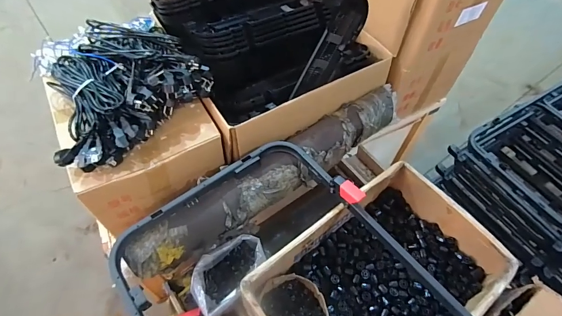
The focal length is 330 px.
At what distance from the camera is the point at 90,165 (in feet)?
2.253

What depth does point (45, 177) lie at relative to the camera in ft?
6.098

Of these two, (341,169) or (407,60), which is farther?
(341,169)

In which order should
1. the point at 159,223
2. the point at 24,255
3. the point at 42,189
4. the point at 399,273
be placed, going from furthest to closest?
the point at 42,189 → the point at 24,255 → the point at 399,273 → the point at 159,223

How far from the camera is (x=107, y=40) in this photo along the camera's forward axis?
898 mm

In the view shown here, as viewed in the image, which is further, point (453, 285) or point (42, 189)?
point (42, 189)

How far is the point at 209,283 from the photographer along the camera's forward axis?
807mm

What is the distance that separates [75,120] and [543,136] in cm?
193.3

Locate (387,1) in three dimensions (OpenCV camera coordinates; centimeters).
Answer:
(29.2, -42.7, 90.4)

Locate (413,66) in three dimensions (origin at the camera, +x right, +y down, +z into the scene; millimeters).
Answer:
(383, -263, 955)

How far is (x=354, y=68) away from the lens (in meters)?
0.924

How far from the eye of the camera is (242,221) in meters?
0.786

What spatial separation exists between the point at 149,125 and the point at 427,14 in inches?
28.83

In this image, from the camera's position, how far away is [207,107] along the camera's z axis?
831mm

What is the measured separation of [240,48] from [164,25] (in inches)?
11.54

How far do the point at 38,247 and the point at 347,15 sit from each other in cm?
160.2

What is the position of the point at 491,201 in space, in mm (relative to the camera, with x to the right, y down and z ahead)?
(878, 181, 1381)

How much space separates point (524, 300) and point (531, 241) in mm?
693

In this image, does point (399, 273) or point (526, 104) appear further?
point (526, 104)

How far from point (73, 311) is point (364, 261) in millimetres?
1364

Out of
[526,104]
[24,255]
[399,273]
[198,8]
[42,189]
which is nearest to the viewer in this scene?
[399,273]

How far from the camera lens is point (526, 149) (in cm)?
167.7

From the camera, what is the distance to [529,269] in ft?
4.276
